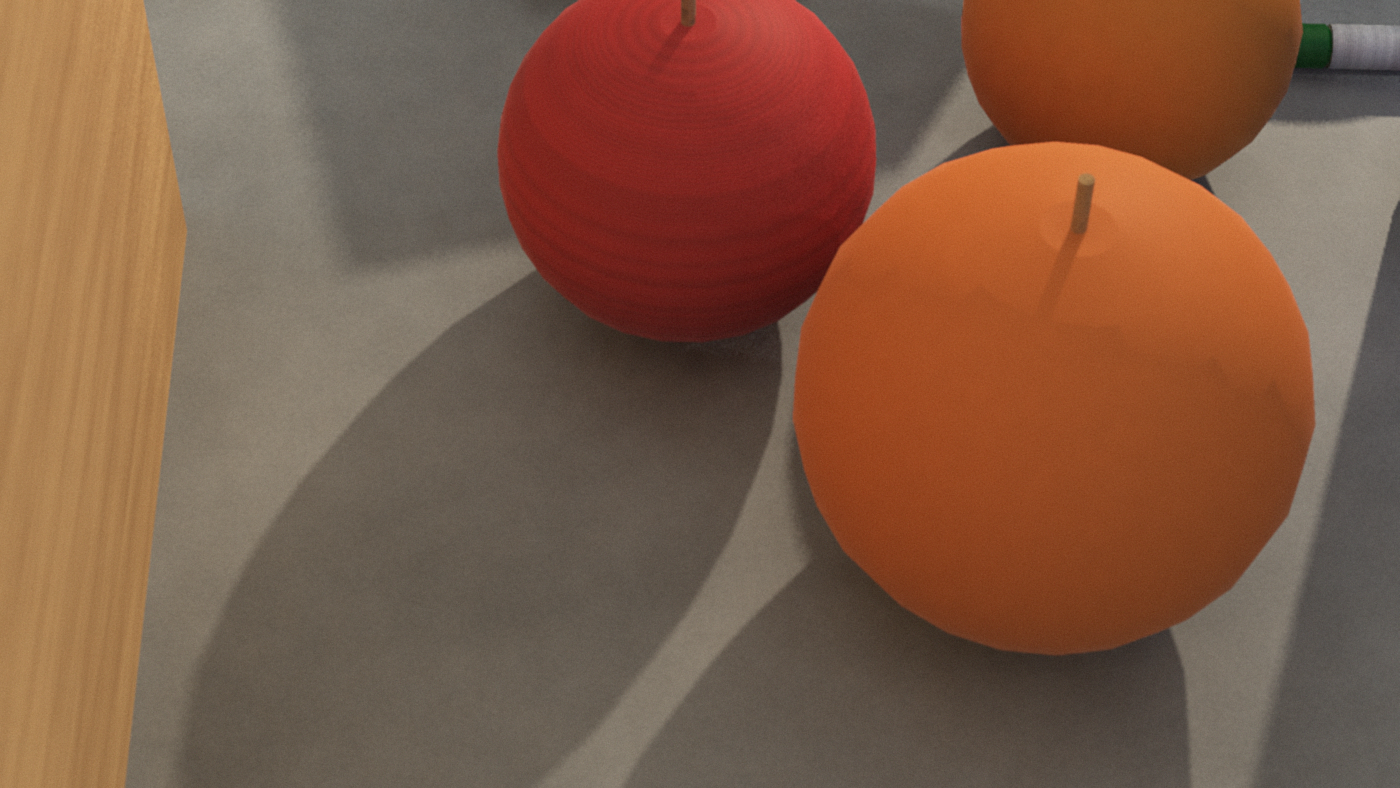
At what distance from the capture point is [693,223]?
443mm

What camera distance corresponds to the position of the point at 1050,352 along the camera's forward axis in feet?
1.271

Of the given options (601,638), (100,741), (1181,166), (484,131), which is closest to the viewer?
(100,741)

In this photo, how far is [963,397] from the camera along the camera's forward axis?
0.390 m

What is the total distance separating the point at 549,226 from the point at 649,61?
33 millimetres

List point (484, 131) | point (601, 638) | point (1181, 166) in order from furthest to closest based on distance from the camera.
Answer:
point (484, 131) → point (1181, 166) → point (601, 638)

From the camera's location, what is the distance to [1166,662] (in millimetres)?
439

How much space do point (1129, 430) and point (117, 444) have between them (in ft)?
0.525

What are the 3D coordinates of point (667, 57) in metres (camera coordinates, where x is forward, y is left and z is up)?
(0.445, 0.005, 0.057)

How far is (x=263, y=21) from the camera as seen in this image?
1.785ft

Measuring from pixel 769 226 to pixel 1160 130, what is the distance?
0.081 metres

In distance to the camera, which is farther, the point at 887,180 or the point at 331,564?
the point at 887,180

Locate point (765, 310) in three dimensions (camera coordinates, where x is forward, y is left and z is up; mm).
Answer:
(461, -11, 15)

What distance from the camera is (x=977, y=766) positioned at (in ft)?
1.394

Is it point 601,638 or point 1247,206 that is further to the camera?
point 1247,206

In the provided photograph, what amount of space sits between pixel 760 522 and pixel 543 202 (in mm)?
66

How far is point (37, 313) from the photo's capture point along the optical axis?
14.39 inches

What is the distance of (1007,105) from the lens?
0.490 m

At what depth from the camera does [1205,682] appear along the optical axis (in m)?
0.436

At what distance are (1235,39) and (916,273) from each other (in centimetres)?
10.7

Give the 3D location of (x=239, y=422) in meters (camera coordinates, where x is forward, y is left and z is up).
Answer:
(0.472, 0.082, -0.005)

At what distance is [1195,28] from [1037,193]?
0.274 feet
